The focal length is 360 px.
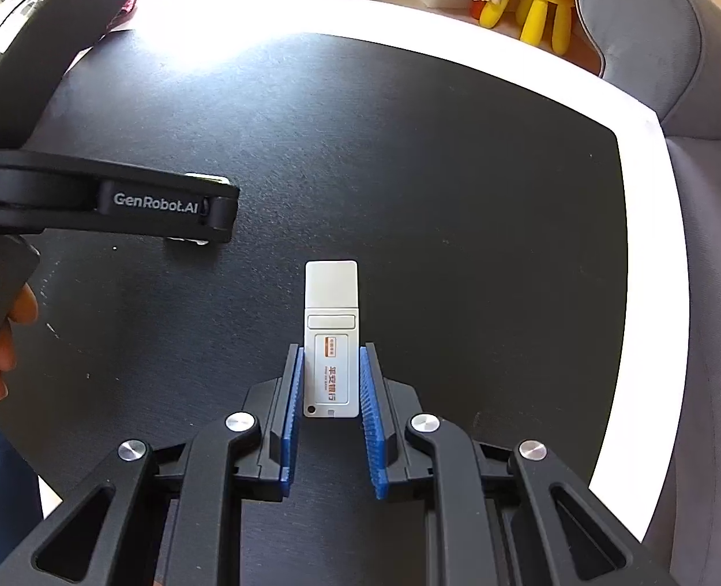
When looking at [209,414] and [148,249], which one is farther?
[148,249]

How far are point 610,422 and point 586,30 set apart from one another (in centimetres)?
50.1

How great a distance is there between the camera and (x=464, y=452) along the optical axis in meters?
0.072

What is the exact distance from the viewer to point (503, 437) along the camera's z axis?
170 millimetres

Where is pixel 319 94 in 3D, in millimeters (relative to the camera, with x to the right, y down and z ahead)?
(-29, -152, 242)

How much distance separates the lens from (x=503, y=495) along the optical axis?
69mm

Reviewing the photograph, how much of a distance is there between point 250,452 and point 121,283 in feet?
0.588

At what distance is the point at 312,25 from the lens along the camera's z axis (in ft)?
0.916

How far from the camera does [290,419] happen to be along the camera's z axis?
0.085m

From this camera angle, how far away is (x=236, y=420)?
0.078 m

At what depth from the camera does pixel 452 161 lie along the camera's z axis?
0.223 metres

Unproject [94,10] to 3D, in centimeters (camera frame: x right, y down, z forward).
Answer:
(-8.4, -9.0, 6.1)

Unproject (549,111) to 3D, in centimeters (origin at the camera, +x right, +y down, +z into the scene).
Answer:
(16.8, -15.2, 24.7)

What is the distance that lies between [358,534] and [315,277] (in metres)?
0.134

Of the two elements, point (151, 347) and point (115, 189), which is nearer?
point (115, 189)

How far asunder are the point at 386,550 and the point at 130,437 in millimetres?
155

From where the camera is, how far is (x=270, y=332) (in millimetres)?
185

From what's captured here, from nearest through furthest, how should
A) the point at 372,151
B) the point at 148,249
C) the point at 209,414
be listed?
1. the point at 209,414
2. the point at 148,249
3. the point at 372,151

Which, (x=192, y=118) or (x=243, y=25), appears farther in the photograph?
(x=243, y=25)

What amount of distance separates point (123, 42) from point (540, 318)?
529 mm

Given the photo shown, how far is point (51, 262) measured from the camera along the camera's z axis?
0.636ft

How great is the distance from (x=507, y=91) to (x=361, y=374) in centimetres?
27.2

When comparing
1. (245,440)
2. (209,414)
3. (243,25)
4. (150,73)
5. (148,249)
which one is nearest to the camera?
(245,440)
